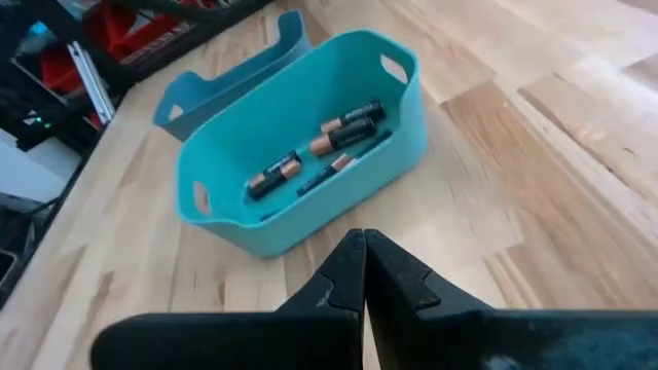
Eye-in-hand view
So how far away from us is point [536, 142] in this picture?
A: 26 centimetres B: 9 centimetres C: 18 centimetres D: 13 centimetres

C

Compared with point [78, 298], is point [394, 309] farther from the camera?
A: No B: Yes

A

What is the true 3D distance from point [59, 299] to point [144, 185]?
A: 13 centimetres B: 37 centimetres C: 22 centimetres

A

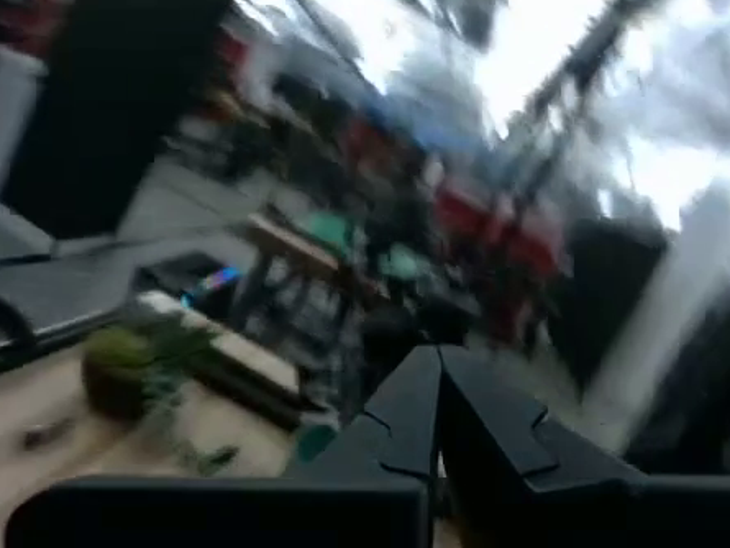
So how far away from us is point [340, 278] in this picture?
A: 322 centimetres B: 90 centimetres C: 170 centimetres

C

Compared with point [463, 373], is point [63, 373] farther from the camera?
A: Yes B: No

A

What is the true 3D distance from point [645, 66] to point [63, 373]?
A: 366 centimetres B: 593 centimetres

A

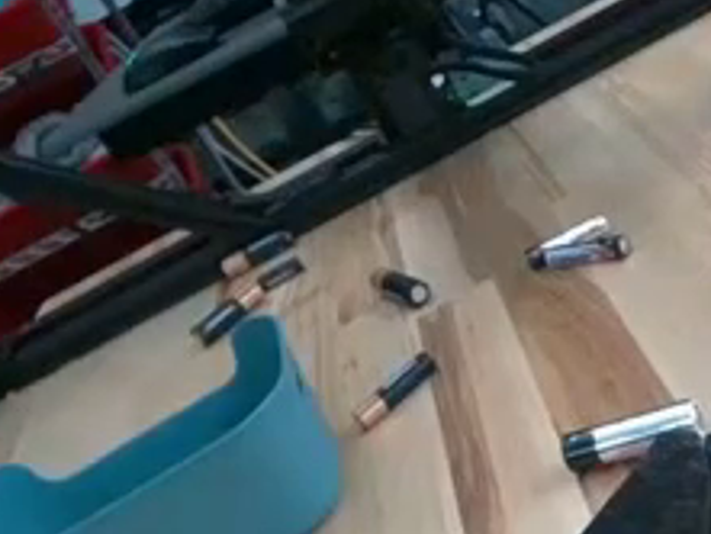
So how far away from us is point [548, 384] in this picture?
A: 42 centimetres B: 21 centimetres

A

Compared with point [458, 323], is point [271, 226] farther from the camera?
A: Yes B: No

A

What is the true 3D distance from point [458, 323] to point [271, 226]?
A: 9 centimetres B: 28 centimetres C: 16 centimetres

B

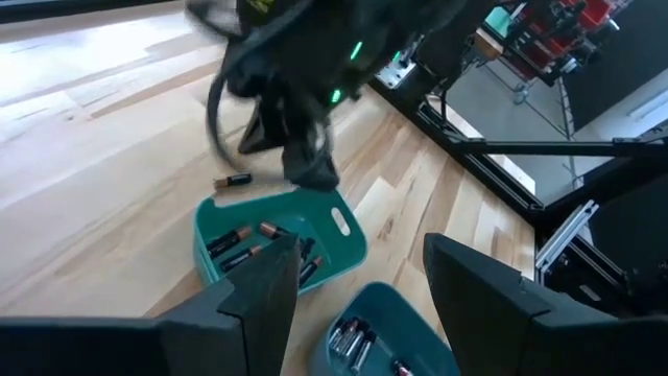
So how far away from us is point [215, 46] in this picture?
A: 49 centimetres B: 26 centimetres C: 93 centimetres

A

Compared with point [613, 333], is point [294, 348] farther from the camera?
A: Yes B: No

A

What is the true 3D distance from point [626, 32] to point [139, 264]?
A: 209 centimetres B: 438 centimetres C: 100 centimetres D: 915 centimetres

B

